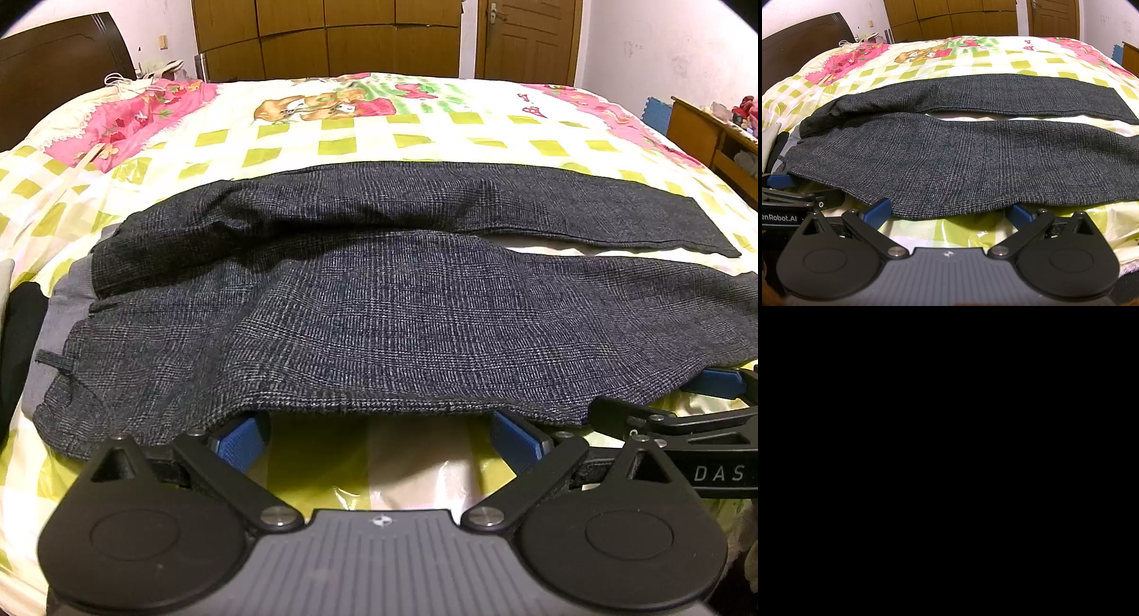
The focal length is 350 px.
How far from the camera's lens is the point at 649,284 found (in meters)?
0.265

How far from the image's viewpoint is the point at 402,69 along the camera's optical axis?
1804 millimetres

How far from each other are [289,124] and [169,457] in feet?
2.088

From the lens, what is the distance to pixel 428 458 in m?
0.185

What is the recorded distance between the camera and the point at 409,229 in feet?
0.879

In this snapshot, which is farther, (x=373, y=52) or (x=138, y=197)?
(x=373, y=52)

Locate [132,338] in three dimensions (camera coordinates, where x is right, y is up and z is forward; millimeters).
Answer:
(-179, -6, 208)

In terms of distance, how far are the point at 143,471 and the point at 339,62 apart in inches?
94.73

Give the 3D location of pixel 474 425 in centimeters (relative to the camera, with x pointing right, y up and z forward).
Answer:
(5.5, -5.6, 19.7)

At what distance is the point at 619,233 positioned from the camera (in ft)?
1.022

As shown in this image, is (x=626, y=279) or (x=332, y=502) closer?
(x=332, y=502)

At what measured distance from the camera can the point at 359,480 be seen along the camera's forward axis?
179 mm

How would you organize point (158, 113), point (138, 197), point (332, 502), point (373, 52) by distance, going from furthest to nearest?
1. point (373, 52)
2. point (158, 113)
3. point (138, 197)
4. point (332, 502)

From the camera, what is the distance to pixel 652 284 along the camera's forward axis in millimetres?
265

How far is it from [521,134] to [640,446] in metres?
0.590

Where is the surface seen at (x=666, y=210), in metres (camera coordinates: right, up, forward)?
(0.407, 0.170, 0.360)

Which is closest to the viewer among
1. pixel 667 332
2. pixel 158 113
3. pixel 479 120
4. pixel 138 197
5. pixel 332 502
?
pixel 332 502

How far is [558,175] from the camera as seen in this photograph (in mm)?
379

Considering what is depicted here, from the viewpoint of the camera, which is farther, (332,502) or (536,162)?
(536,162)

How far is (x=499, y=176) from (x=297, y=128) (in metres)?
0.392

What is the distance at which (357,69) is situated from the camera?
70.42 inches

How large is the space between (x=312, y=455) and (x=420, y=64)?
2395 mm

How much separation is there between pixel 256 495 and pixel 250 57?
2.493 metres
